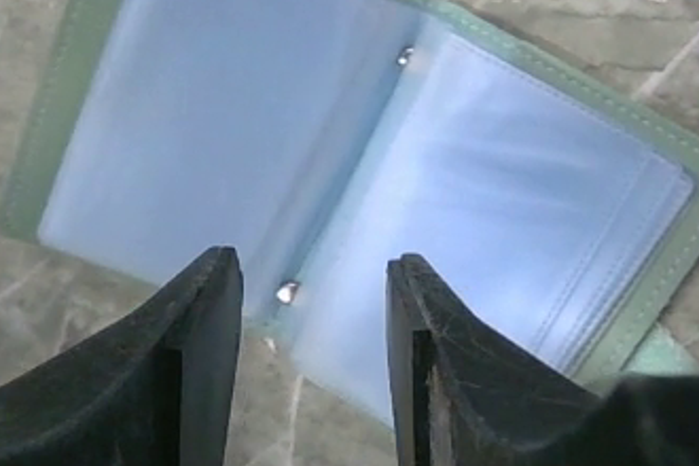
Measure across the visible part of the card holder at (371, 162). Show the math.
Real size ≈ 10.4 cm
Edge pixels: (275, 341), (444, 1)
Apparent size = sqrt((444 - 275)^2 + (341 - 1)^2) = 380 px
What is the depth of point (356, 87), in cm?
20.3
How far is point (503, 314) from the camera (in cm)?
19.9
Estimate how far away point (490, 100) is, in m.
0.19
